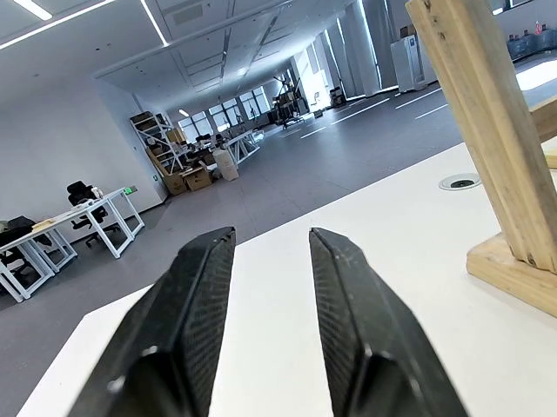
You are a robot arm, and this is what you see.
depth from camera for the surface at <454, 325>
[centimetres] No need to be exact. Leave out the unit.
22
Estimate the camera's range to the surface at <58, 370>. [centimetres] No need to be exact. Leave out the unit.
37
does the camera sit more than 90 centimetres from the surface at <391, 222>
no
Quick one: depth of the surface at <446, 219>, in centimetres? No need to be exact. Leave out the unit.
35
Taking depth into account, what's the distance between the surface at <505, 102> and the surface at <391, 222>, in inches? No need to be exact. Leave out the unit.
10
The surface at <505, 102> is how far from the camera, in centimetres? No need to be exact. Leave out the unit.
15
